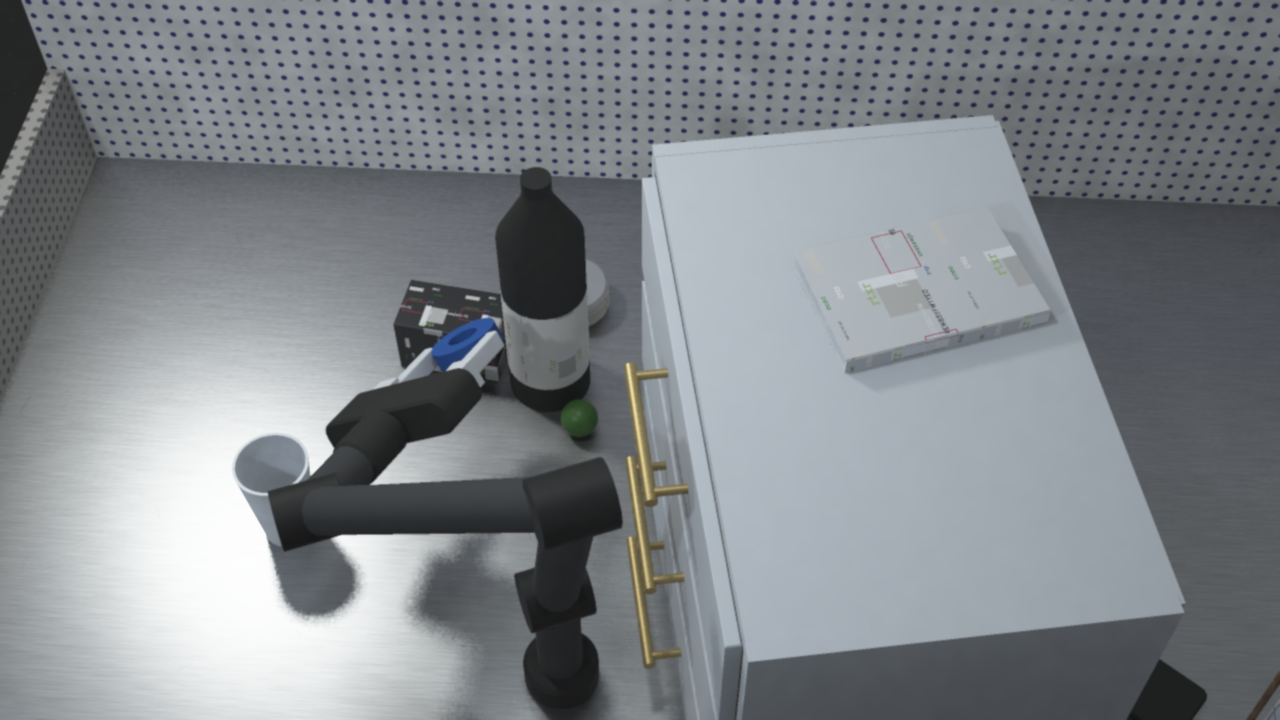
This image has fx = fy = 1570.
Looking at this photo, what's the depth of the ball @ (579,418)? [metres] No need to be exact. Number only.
1.6
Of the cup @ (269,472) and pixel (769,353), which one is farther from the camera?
cup @ (269,472)
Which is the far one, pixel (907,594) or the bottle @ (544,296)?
bottle @ (544,296)
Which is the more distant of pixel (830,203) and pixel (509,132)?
pixel (509,132)
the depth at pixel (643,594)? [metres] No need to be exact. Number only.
1.5
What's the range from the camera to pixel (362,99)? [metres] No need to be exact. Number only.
1.8
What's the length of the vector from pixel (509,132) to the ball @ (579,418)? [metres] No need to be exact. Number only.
0.4
